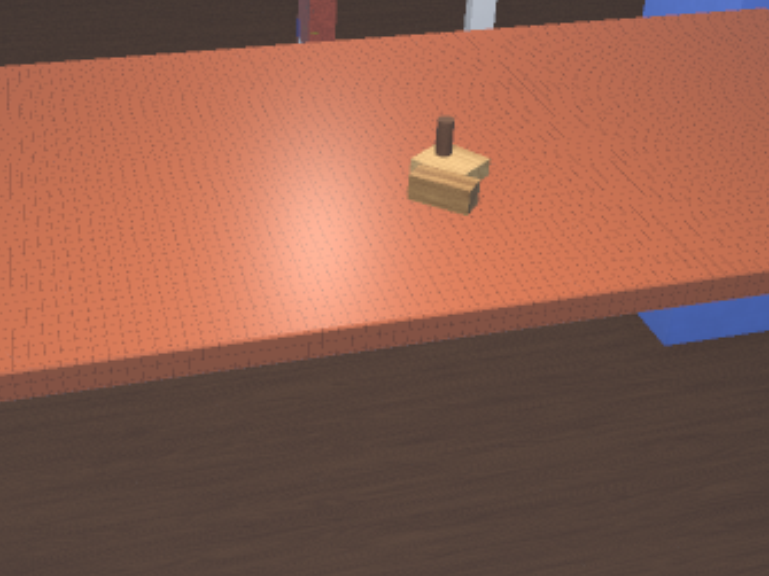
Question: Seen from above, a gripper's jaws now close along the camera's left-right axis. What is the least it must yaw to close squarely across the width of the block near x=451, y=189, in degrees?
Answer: 67

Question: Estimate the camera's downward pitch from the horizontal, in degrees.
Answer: 35

